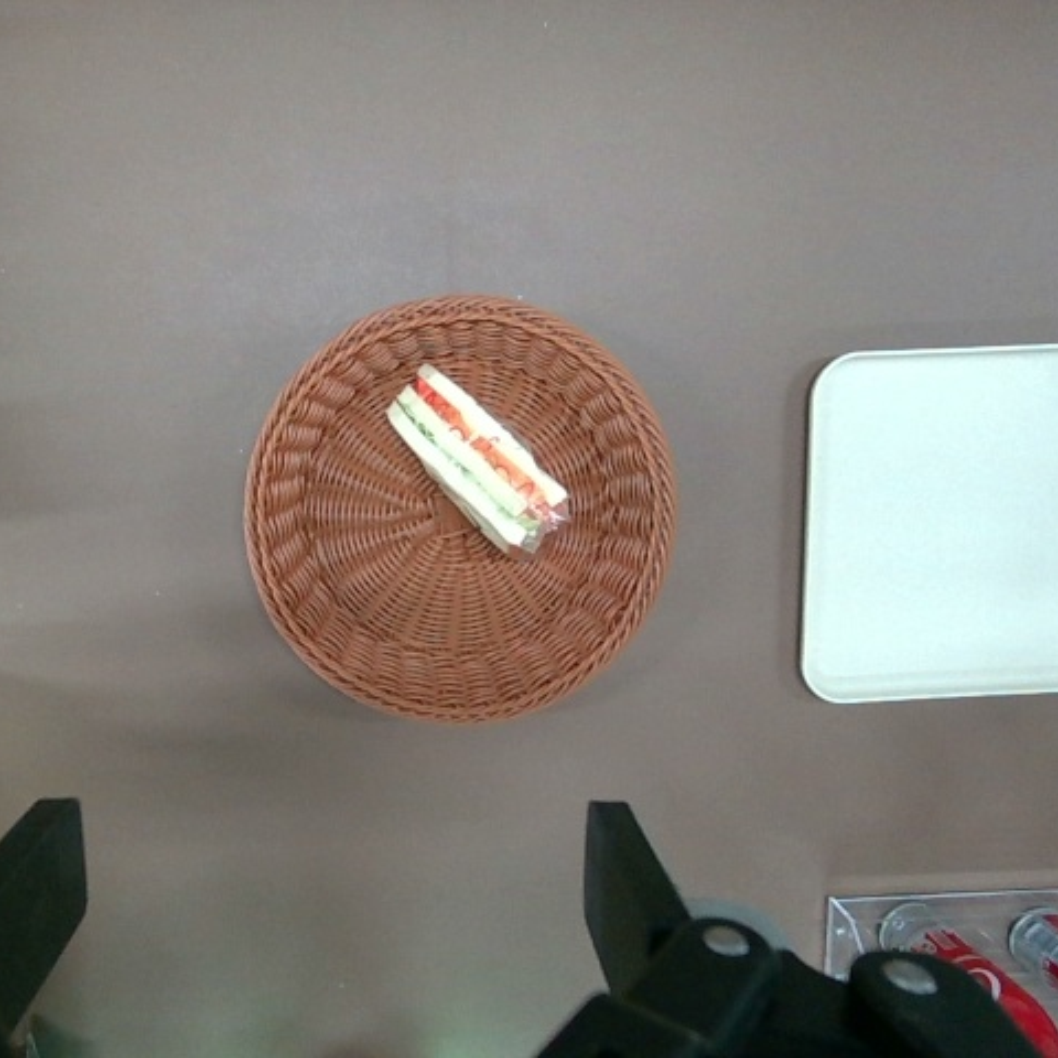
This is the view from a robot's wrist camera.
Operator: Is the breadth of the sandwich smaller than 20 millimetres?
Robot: No
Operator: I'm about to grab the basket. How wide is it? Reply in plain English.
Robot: Just about 290 millimetres.
